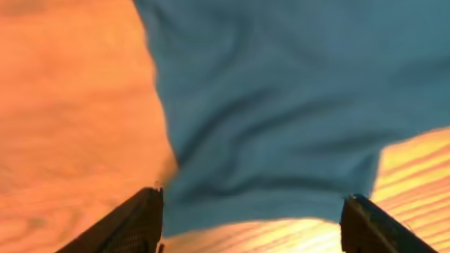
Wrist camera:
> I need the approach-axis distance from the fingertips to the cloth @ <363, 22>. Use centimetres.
19.3 cm.
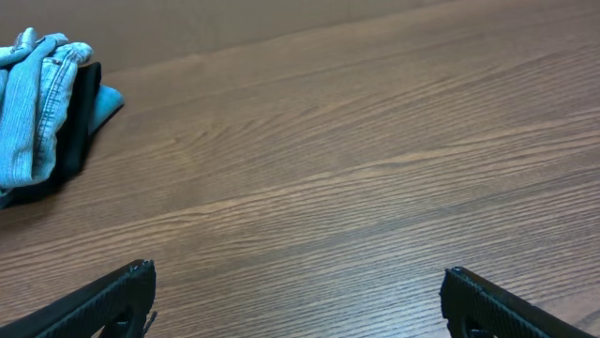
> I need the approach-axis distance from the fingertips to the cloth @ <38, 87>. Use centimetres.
25.5 cm.
